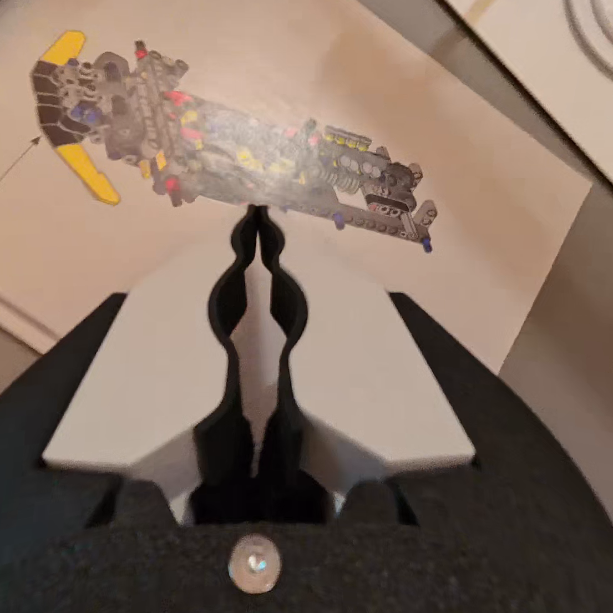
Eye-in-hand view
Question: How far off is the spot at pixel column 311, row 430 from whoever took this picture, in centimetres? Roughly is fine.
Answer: 7

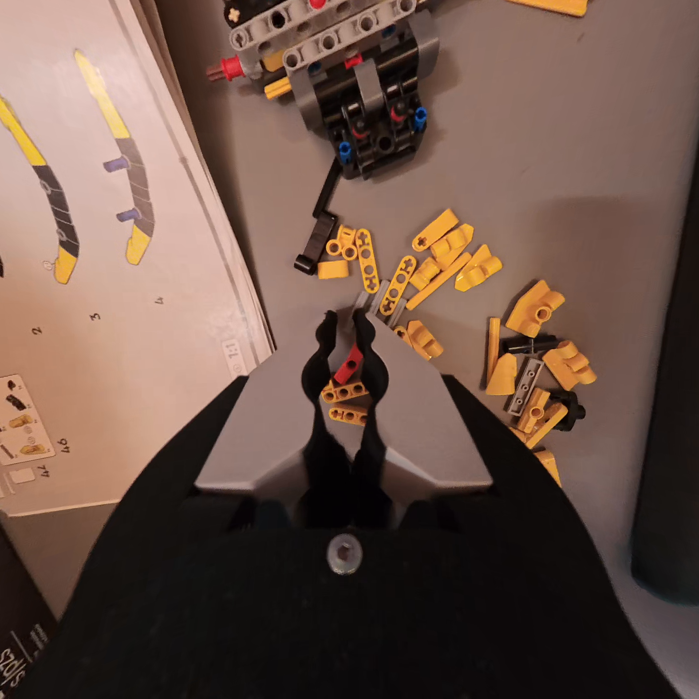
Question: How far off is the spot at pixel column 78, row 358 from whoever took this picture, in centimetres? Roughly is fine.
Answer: 17

